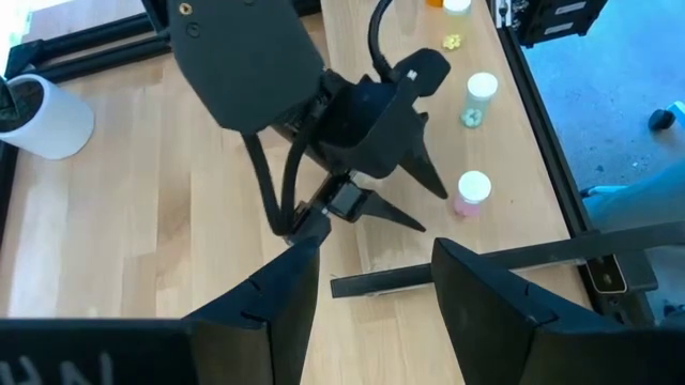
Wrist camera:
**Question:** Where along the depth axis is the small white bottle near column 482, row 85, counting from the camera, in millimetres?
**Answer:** Around 313mm.

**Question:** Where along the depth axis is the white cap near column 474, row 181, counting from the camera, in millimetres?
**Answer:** Around 290mm.

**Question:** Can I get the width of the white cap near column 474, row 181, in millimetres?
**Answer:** About 26mm.

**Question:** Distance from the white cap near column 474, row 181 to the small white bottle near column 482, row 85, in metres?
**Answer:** Just about 0.093m.

